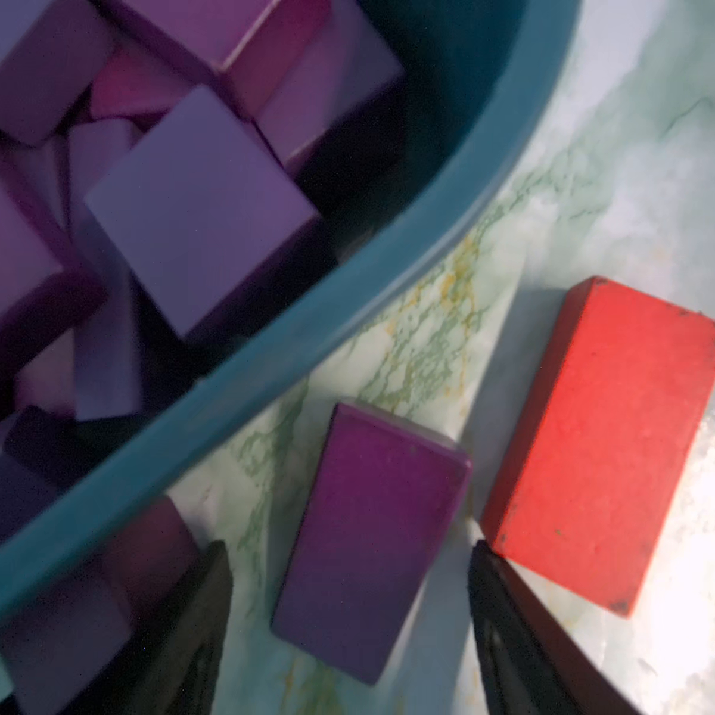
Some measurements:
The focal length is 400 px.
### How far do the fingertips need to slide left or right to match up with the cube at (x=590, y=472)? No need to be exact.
0.05 meters to the right

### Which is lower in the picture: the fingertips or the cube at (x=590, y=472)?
the fingertips

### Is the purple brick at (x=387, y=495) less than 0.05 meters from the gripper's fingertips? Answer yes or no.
yes

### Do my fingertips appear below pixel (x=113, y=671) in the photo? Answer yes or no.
no

